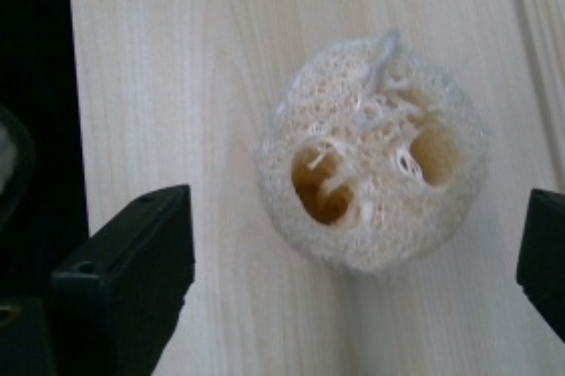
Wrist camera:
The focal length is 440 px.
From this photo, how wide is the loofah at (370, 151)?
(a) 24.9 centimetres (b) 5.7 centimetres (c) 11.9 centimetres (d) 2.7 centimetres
b
